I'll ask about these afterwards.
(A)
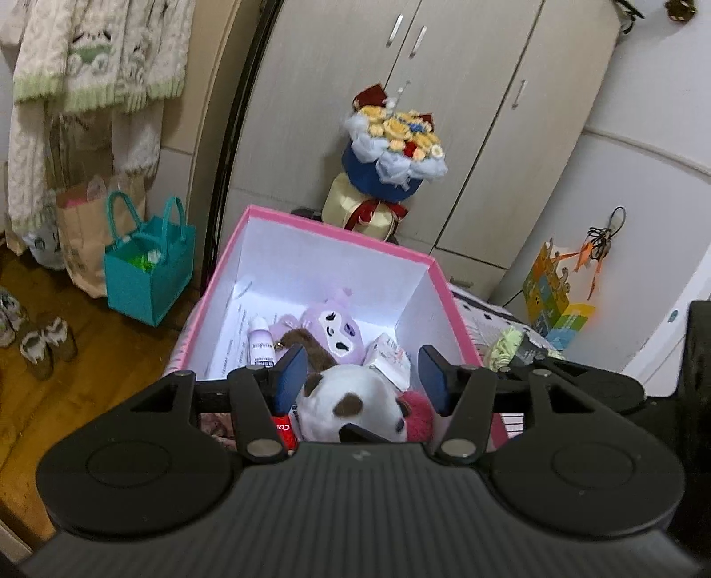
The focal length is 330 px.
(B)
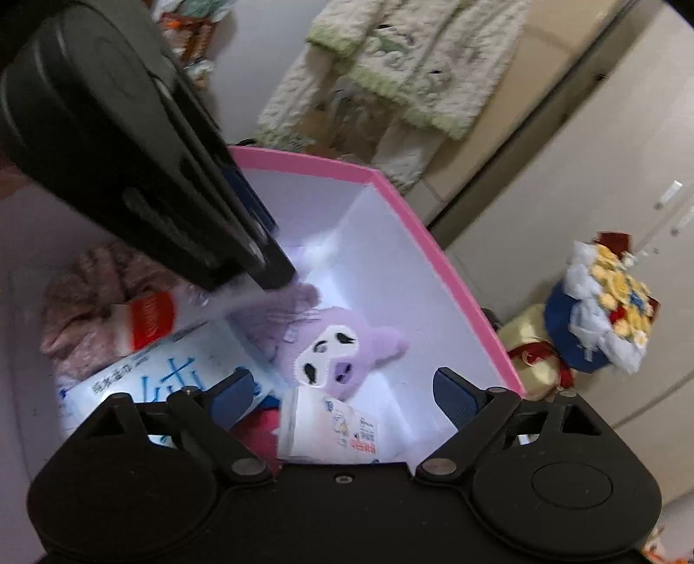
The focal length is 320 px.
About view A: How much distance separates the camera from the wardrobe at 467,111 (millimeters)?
862 mm

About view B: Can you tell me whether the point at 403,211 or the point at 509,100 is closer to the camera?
The point at 403,211

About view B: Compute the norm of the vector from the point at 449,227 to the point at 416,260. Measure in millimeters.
796 mm

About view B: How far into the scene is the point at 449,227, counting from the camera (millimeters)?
962 mm

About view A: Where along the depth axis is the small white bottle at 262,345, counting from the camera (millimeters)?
272 mm

